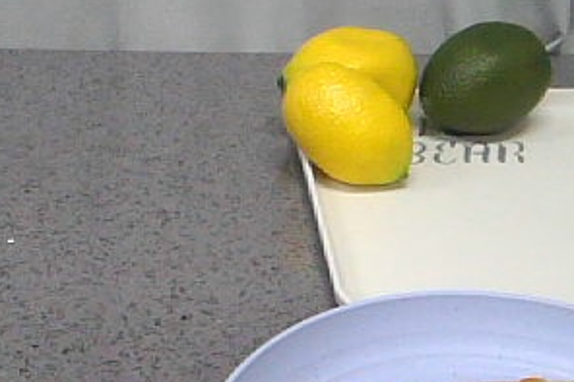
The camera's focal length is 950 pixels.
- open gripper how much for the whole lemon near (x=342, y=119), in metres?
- 0.053 metres.
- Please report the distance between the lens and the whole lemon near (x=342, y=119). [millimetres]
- 513 millimetres.
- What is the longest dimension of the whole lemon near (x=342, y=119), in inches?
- 3.3 inches.
